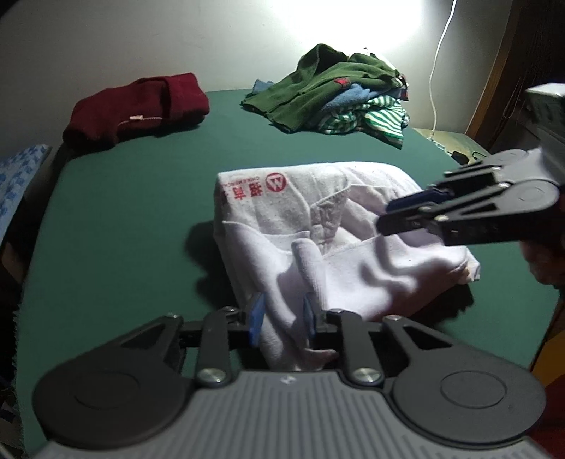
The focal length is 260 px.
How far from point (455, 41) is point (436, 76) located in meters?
0.206

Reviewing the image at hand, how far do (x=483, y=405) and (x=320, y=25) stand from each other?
79.8 centimetres

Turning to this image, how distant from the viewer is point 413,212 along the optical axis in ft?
0.554

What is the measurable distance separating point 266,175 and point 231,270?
9.2 cm

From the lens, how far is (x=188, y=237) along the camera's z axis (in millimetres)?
253

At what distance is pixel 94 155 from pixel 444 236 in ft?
1.563

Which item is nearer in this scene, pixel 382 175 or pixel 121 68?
pixel 382 175

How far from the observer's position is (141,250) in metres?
0.232

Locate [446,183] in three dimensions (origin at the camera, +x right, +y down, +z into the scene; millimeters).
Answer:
(127, -42, 184)

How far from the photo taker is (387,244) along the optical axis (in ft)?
0.706

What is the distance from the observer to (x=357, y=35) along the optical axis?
602 mm

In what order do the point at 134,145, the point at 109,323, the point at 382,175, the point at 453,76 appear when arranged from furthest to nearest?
the point at 453,76 > the point at 134,145 > the point at 382,175 > the point at 109,323

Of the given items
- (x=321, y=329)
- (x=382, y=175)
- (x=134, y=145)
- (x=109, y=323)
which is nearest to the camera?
(x=321, y=329)

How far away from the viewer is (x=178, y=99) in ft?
1.259

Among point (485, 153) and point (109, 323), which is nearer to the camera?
point (109, 323)

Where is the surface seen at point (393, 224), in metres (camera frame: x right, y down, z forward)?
(0.076, -0.008, 0.183)

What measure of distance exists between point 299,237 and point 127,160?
0.300m

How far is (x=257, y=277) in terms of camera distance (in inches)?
6.76

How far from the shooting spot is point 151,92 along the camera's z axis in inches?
15.34

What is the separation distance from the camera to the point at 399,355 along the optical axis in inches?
2.74

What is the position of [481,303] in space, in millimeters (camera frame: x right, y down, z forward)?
(226, 81, 244)

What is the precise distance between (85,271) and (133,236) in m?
0.065

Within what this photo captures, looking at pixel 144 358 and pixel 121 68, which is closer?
pixel 144 358
